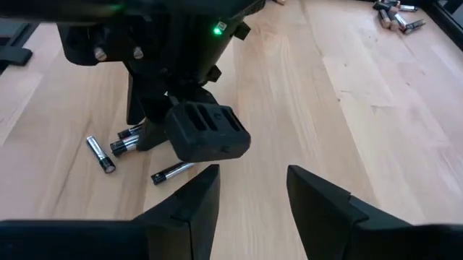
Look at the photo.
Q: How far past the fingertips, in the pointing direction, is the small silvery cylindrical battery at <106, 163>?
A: 9.9cm.
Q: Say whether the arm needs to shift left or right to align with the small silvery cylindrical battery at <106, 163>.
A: Left.
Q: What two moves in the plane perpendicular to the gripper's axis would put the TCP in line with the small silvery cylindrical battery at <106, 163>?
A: Left by 13.0cm / down by 5.0cm.
